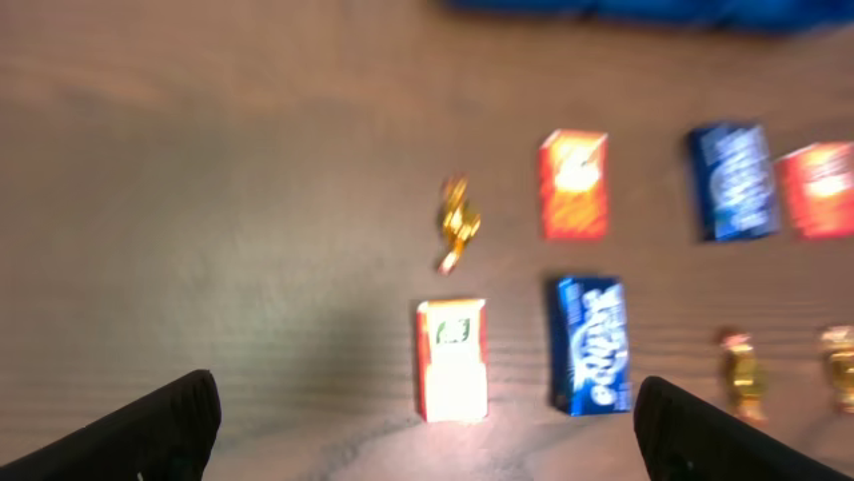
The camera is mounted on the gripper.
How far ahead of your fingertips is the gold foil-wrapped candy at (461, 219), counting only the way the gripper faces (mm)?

172 mm

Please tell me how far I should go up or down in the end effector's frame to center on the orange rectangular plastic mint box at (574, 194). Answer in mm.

down: 22 mm

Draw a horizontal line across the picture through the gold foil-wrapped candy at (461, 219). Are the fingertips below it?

yes

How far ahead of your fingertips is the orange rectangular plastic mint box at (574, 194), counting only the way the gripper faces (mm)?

197 mm

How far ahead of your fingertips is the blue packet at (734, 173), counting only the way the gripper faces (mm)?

212 mm

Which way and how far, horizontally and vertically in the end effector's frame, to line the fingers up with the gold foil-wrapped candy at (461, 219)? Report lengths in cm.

right: 1.5 cm, then down: 3.1 cm

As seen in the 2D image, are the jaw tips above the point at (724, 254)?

no

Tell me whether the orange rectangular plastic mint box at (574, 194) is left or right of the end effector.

right

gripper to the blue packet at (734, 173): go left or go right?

right

